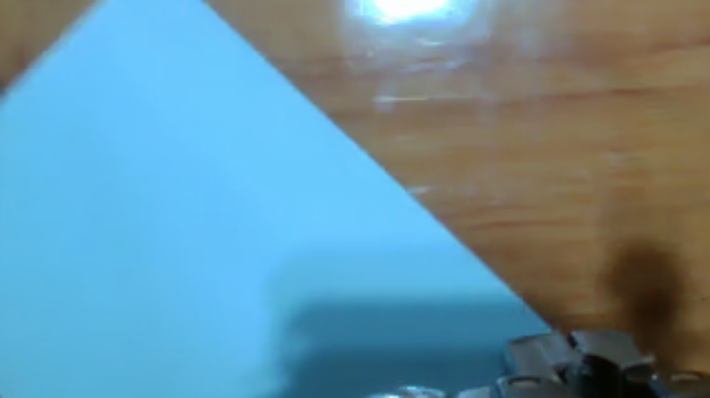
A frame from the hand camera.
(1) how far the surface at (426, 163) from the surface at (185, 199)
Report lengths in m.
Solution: roughly 0.088 m
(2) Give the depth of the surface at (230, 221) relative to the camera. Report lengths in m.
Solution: roughly 0.365 m
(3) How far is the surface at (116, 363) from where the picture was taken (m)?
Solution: roughly 0.368 m
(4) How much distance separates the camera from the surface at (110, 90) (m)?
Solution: roughly 0.364 m
